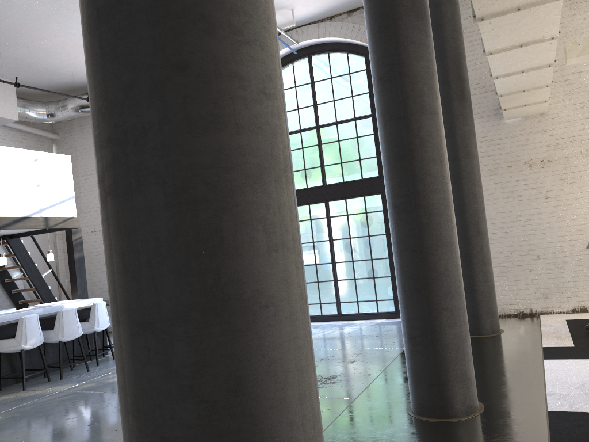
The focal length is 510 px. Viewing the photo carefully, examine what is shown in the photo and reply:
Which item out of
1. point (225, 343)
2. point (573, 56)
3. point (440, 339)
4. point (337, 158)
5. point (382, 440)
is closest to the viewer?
point (225, 343)

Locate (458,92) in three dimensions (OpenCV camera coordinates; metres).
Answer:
(2.19, -1.82, 6.81)

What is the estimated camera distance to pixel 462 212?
22.3 ft

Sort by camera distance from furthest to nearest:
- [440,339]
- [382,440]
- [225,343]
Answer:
[440,339]
[382,440]
[225,343]

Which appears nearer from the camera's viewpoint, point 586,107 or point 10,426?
point 10,426

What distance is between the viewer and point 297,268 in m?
1.32

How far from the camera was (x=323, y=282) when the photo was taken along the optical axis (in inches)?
375

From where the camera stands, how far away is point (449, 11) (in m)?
6.85

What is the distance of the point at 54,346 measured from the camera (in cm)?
765

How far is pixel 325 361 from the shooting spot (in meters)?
6.29

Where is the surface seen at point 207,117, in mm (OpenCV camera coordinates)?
(-199, -256, 1175)

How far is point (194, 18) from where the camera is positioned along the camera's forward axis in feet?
3.87

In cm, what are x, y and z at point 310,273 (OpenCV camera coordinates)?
(31, 83, 963)

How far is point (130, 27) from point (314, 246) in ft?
27.8

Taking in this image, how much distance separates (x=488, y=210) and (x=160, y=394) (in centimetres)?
763

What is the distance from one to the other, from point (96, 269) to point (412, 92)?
31.0ft

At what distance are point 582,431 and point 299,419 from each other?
3015 mm

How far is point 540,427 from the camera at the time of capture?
3.55 meters

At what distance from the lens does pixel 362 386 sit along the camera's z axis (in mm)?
5039

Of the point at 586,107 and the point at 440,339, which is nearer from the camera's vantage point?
the point at 440,339

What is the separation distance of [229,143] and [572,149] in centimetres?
764

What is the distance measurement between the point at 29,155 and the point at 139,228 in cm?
824
